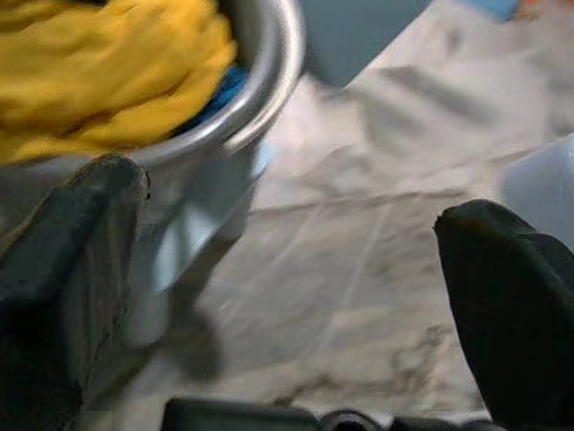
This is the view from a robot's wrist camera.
In this photo, of the surface at 489,289 and the surface at 401,399, the one closer to the camera is the surface at 489,289.
Measured from the camera, the surface at 483,288 is 8.6 centimeters away.
From where the picture was taken, the surface at 277,18 is about 40.9 centimeters away.
Measured from the camera, the closer of the surface at 199,388 and the surface at 368,123 is the surface at 199,388.
The camera's distance to the surface at 257,342 comes out to 85.2 centimeters.
